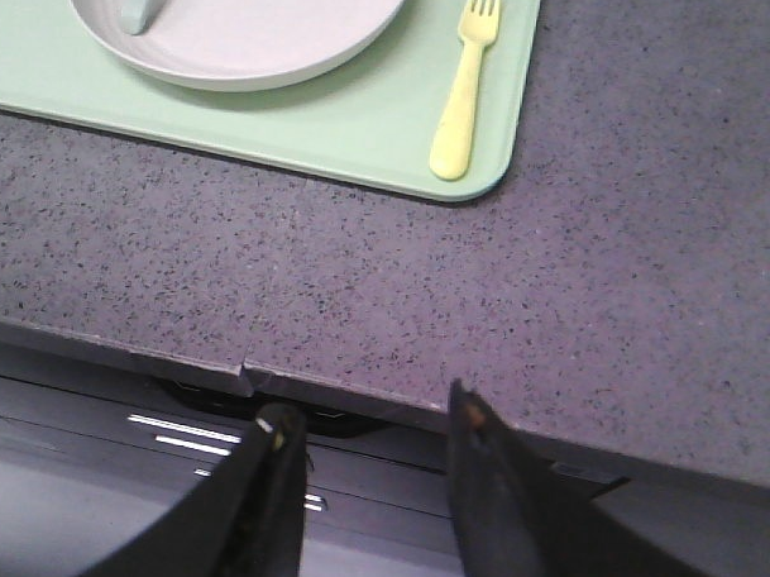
Prompt: wrist camera vertical offset from the gripper's centerline to the fork seen at 450,149
In mm, please. Answer in a sentence.
Response: Viewed through the wrist-mounted camera, the fork seen at 450,149 is displaced vertically from the gripper's boresight by 13 mm up.

Prompt: Determine if the plate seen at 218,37 is positioned left of the end effector.
Response: Yes.

Prompt: Check the distance from my fingertips to the tray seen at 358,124. In mm, please. Answer in a sentence.
Response: The tray lies roughly 287 mm from the fingertips.

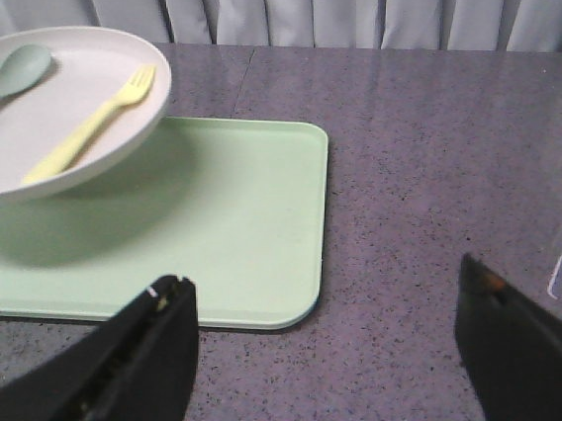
Prompt: Determine if the tray seen at 216,204 is positioned left of the end effector.
Response: Yes.

Prompt: Check the distance from my fingertips to the fork. In mm, please. Answer in a sentence.
Response: The fork lies roughly 381 mm from the fingertips.

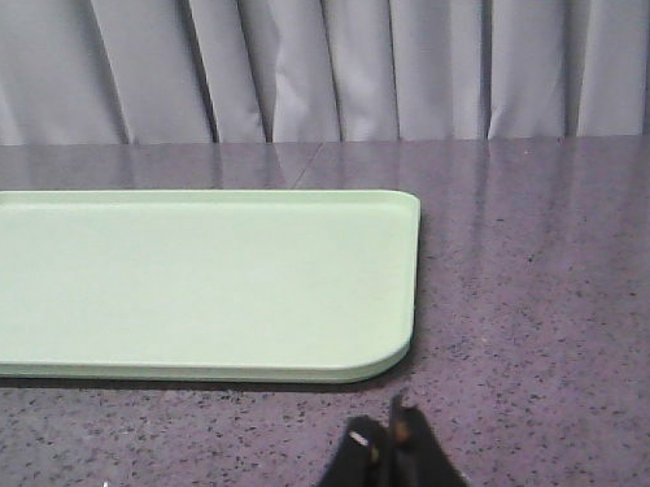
Prompt: Determine if the tray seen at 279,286 is positioned left of the end effector.
Response: Yes.

